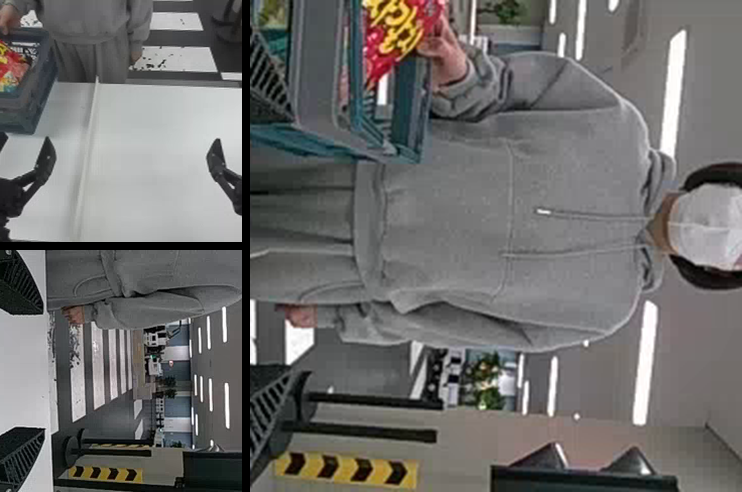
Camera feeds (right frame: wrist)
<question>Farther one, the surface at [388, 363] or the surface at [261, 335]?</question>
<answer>surface at [388, 363]</answer>
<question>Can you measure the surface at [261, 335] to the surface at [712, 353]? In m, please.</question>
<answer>2.9</answer>
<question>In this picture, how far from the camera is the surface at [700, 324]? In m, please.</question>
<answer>3.4</answer>
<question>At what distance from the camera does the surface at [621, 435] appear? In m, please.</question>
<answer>3.0</answer>
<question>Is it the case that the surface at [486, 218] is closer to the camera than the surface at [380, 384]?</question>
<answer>yes</answer>
